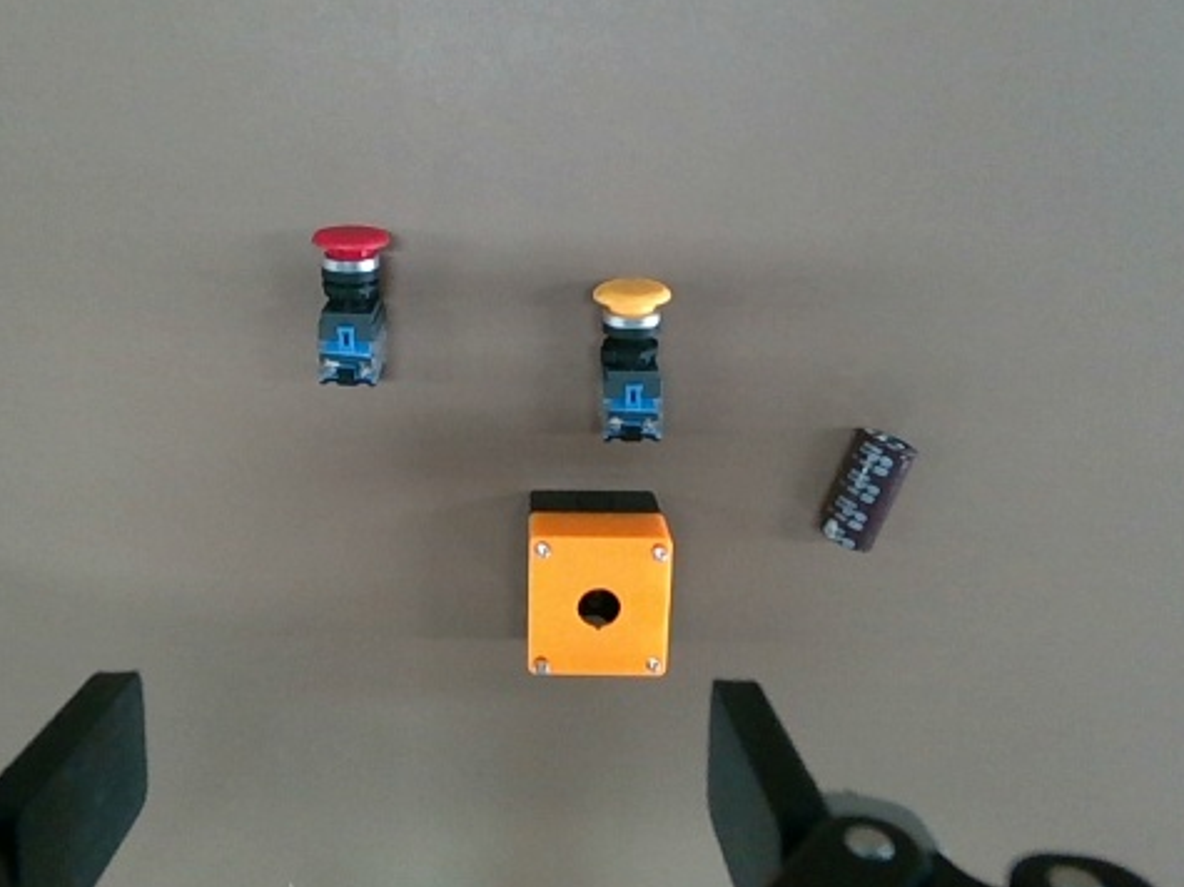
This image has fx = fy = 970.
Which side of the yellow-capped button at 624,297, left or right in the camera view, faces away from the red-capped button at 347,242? right
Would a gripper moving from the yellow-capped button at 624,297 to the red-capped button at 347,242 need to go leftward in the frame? yes
